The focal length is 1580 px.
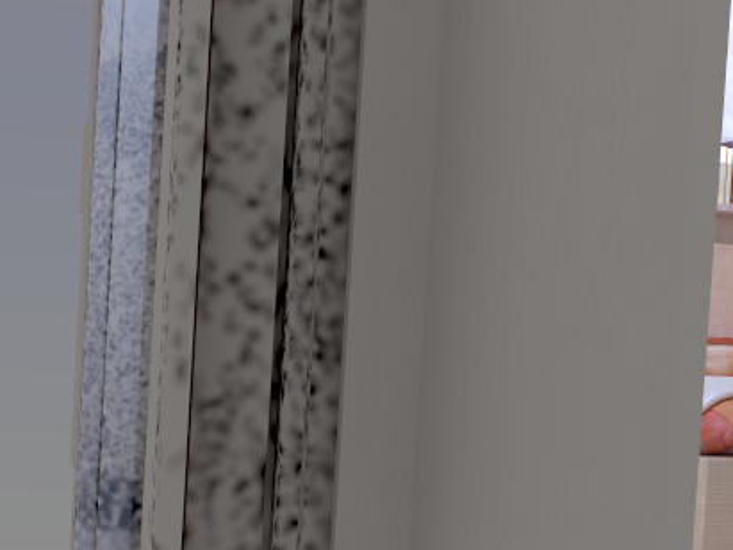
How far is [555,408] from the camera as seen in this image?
80cm

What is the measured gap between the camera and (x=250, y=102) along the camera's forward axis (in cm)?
107

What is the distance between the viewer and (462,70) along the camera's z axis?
1.01m

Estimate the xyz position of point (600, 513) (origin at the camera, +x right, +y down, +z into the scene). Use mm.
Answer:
(108, 111, 725)

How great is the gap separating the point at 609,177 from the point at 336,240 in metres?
0.37

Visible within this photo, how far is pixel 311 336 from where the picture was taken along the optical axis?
1.08 meters

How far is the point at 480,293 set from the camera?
3.08 feet

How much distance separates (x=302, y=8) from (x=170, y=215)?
0.59 feet

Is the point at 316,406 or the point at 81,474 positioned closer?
the point at 316,406

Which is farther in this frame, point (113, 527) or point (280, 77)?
point (113, 527)

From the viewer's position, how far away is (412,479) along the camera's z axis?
41.8 inches

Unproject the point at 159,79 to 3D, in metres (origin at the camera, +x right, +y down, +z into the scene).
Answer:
(-0.25, -0.23, 1.95)

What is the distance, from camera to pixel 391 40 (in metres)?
1.06

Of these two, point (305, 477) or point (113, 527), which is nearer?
point (305, 477)

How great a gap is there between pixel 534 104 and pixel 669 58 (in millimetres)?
184

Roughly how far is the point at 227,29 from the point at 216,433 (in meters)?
0.26

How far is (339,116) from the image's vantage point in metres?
1.09

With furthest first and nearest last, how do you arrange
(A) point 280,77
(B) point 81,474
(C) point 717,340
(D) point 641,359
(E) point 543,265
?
(C) point 717,340 → (B) point 81,474 → (A) point 280,77 → (E) point 543,265 → (D) point 641,359

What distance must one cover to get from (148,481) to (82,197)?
5112mm

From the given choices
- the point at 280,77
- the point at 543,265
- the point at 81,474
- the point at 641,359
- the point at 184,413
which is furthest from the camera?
the point at 81,474

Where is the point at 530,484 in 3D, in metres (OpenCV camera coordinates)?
(0.09, 0.11, 0.83)

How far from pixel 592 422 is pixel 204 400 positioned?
381 mm

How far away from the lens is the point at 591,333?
2.47ft
